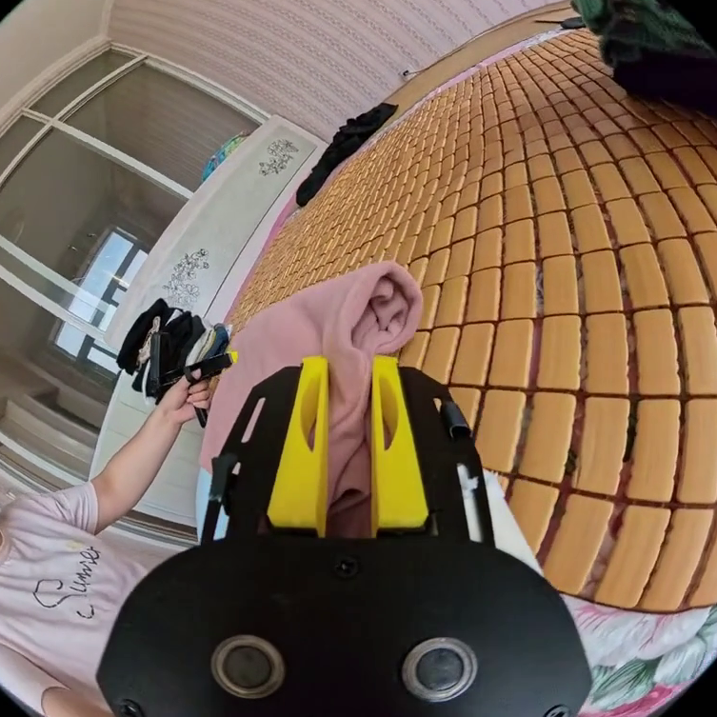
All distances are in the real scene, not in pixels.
Question: What distance is there between pixel (283, 197) and pixel (491, 443)? Round it.
Answer: Roughly 69 in

Question: distance from camera to pixel (283, 197)? Round it.
Answer: Roughly 56 in

Question: Is pixel (437, 475) more remote from the camera than pixel (440, 337)?
Answer: Nope

